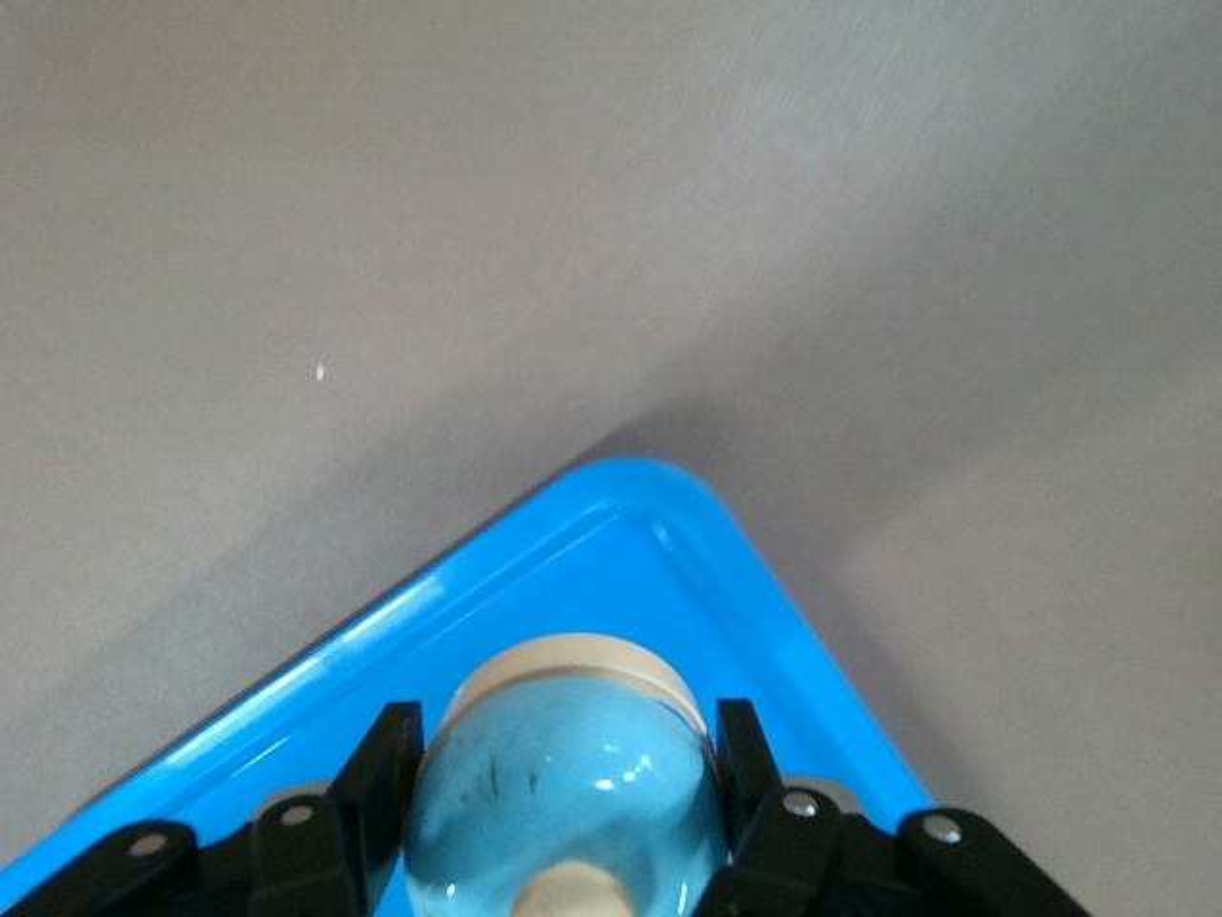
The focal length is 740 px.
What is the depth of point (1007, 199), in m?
0.24
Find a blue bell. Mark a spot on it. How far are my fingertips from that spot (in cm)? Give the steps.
Where the fingertips would meet: pixel (567, 730), depth ≈ 16.4 cm
Blue bell: pixel (568, 791), depth ≈ 11.9 cm
Forward = object depth − fingertip depth = 11.9 − 16.4 = -4.5 cm
Right of the fingertips ≈ 0.3 cm
Down from the fingertips ≈ -0.6 cm
Total distance = √(forward² + right² + down²) = √((-4.5)² + 0.3² + (-0.6)²) = 4.5 cm
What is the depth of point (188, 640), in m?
0.27
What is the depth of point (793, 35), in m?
0.23
